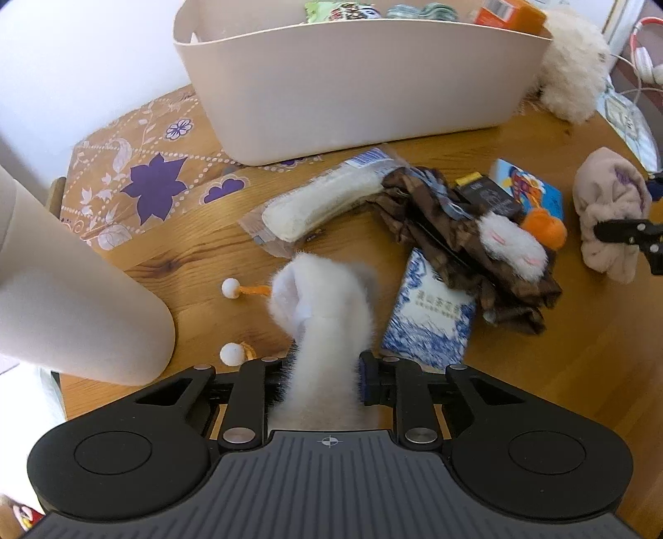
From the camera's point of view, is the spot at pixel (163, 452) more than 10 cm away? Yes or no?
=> No
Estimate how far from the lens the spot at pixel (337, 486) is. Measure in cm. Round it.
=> About 4 cm from the camera.
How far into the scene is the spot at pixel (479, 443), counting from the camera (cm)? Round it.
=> It's 5 cm away.
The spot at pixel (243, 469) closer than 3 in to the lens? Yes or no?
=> Yes
